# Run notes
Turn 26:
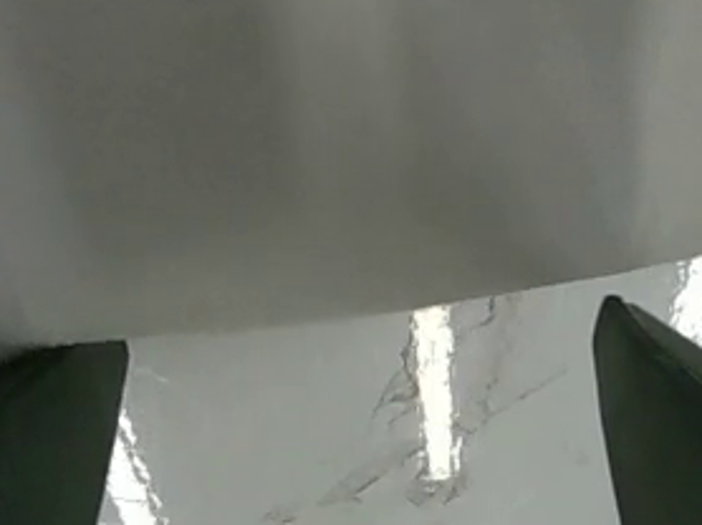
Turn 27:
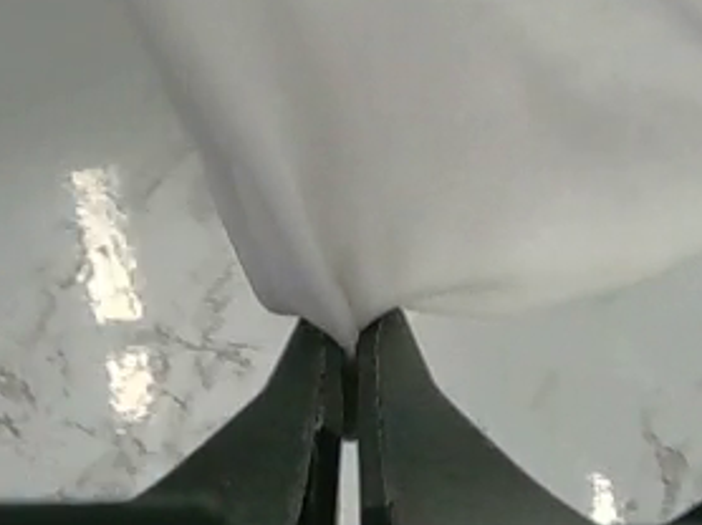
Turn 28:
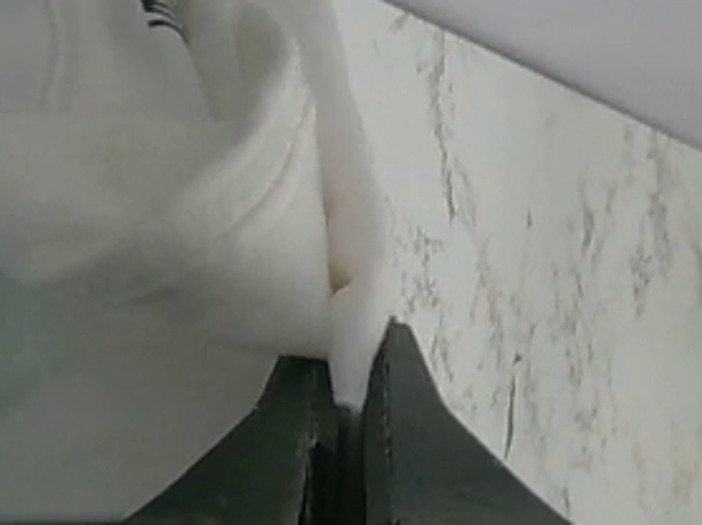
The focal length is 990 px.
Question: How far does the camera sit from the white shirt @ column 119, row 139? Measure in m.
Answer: The distance from the camera to the white shirt @ column 119, row 139 is 0.139 m.

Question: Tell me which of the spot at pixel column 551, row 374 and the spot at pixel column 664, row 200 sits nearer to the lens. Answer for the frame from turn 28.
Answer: Looking at the spot at pixel column 551, row 374 and the spot at pixel column 664, row 200, what sits nearer the lens is the spot at pixel column 551, row 374.

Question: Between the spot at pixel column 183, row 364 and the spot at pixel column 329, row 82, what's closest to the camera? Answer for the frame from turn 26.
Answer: Measured from the camera, the closer of the spot at pixel column 183, row 364 and the spot at pixel column 329, row 82 is the spot at pixel column 329, row 82.

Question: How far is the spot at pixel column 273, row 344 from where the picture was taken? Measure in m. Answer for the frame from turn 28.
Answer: The spot at pixel column 273, row 344 sits 0.132 m from the camera.

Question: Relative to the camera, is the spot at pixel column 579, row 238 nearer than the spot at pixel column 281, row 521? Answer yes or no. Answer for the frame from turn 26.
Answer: yes

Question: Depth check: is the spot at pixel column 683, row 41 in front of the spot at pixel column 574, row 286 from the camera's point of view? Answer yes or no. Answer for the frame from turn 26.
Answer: yes

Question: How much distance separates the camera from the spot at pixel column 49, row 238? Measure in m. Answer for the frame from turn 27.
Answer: The spot at pixel column 49, row 238 appears at a camera distance of 0.203 m.

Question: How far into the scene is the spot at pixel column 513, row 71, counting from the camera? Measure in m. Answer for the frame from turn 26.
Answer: The z-distance from the camera to the spot at pixel column 513, row 71 is 0.139 m.

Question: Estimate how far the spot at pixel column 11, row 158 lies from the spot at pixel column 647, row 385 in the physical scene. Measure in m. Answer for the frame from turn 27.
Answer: The estimated distance from the spot at pixel column 11, row 158 to the spot at pixel column 647, row 385 is 0.219 m.

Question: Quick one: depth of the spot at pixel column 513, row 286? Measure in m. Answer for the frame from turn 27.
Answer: The camera is separated from the spot at pixel column 513, row 286 by 0.170 m.

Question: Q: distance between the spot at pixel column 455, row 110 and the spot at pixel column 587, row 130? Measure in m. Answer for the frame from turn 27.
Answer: Taking depth into account, the spot at pixel column 455, row 110 and the spot at pixel column 587, row 130 are 0.028 m apart.

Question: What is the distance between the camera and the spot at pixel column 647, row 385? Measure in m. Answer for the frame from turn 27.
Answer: The z-distance from the camera to the spot at pixel column 647, row 385 is 0.325 m.

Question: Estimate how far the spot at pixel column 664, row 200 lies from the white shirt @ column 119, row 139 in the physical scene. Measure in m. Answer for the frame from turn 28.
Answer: The direct distance between the white shirt @ column 119, row 139 and the spot at pixel column 664, row 200 works out to 0.658 m.

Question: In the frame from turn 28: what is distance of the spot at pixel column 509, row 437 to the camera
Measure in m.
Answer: From the lens, the spot at pixel column 509, row 437 is about 0.603 m away.

